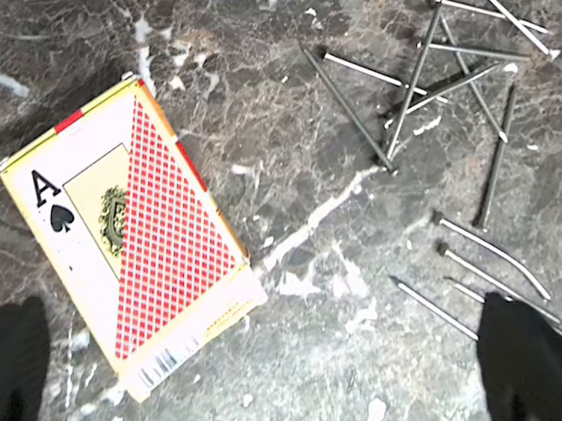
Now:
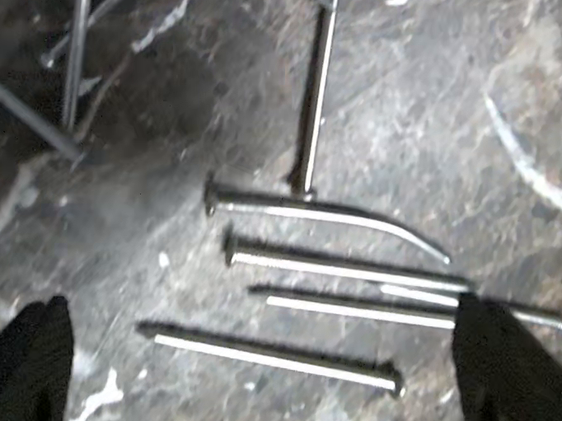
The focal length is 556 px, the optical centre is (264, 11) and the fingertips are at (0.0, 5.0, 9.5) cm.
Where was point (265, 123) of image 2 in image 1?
[465, 189]
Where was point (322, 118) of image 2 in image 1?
[493, 195]
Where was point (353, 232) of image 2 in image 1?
[502, 264]
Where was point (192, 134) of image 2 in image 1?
[432, 183]
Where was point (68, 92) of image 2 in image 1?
[392, 142]
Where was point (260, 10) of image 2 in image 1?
[470, 132]
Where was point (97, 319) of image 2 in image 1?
[373, 266]
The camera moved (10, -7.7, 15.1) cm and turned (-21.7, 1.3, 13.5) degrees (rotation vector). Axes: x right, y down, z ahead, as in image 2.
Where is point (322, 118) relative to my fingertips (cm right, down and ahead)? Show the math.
In image 1: (493, 195)
Lens distortion: small, but non-square pixels can throw off triangulation
Estimated depth ≈ 14.4 cm
Right of the camera ≈ 1.5 cm
Down from the camera ≈ 2.6 cm
Offset = (right, down, depth) − fingertips = (1.5, 2.6, 14.4) − (0.0, 5.0, 9.5) = (1.5, -2.4, 4.9) cm
If I closed now, would that point be between the fingertips? no
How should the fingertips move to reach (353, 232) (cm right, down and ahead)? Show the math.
In image 1: (502, 264)
Lens distortion: small
Without the rotation = (502, 264) rotated by (21.7, -1.3, -13.5) degrees = (495, -16)
Shift in y = -16 − 232 = -248 px
Pixels from centre = -16 − 11 = -27 px
Depth = (focal length × move down − pixels from centre × move ahead) / shift = (556 × (-7.7) − (-27) × 15.1) / (-248) = (-4281.2 − (-407.7)) / (-248) = -3873.5 / (-248) = 15.6 cm
Right of the camera ≈ 2.5 cm
Down from the camera ≈ 5.8 cm
Offset = (right, down, depth) − fingertips = (2.5, 5.8, 15.6) − (0.0, 5.0, 9.5) = (2.5, 0.8, 6.1) cm
If I closed now, would that point be between the fingertips? no
